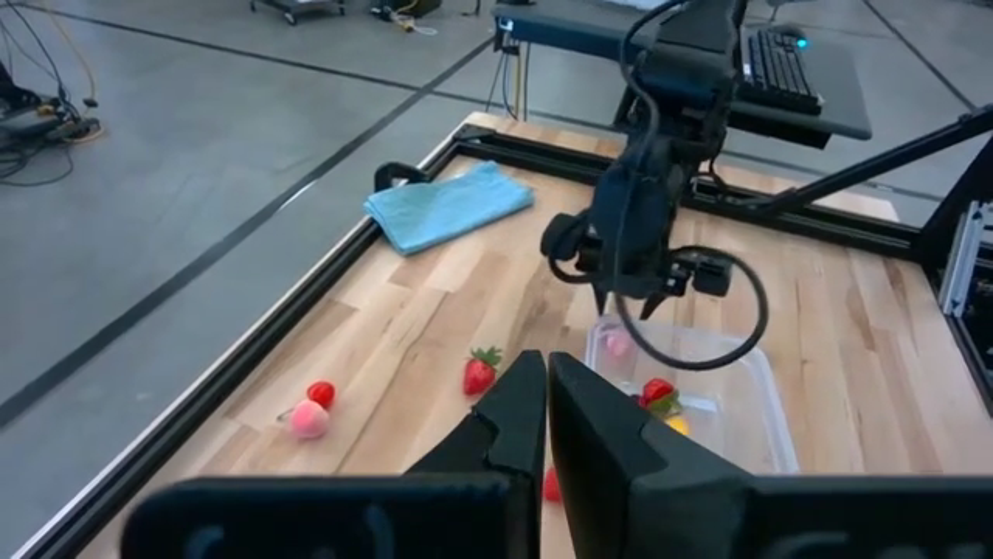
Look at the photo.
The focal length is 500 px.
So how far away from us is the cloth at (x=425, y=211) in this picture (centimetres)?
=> 65.4 centimetres
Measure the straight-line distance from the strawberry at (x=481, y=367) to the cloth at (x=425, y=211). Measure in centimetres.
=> 27.0 centimetres
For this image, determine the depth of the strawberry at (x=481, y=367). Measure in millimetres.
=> 458 millimetres
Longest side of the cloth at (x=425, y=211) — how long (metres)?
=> 0.198 metres
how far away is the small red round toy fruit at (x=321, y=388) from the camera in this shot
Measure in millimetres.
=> 423 millimetres
